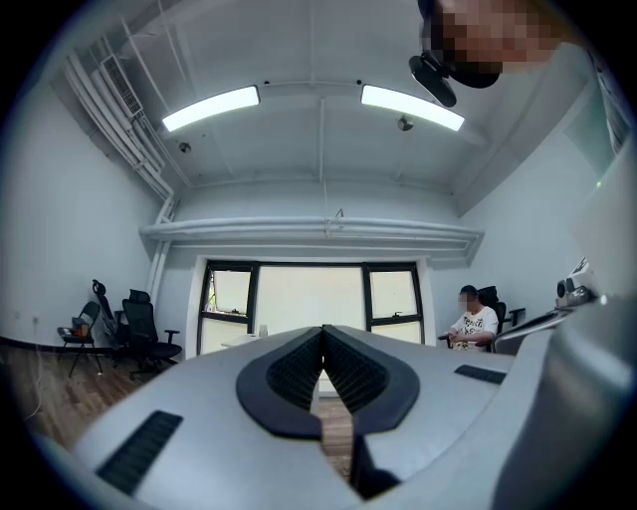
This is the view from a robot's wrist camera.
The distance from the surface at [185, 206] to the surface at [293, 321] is 2.72 m.
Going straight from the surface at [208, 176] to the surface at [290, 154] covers 1.64 m.
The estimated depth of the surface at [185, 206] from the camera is 2.10 m.
